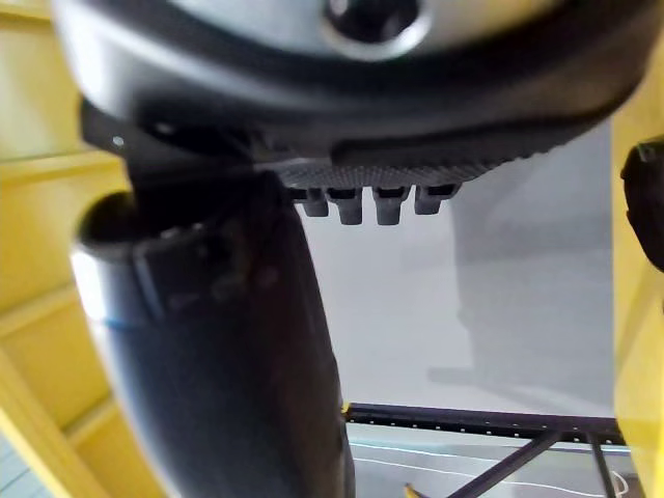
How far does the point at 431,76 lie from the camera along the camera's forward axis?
2.24 inches

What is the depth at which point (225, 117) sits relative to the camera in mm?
60

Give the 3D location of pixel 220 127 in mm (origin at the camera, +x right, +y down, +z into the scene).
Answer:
(-23, -25, 61)

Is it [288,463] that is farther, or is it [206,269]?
[288,463]

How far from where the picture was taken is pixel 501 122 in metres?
0.062

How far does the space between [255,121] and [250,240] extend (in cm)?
2.6

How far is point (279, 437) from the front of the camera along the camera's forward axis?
5.9 centimetres

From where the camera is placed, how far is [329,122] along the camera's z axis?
0.063 m

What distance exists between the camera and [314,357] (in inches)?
2.38

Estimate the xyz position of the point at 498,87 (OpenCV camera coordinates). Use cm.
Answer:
(2.9, -3.1, 5.8)

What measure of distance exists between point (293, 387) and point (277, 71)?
0.188 feet

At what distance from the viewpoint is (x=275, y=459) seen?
64 mm

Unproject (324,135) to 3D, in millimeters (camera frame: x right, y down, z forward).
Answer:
(-3, -25, 66)

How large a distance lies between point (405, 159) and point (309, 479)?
0.081m

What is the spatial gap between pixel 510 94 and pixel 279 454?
83mm

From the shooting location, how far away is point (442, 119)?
0.063 meters

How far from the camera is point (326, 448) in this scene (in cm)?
7.2

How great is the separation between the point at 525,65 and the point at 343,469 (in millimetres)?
103

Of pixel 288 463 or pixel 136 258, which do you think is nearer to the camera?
pixel 136 258
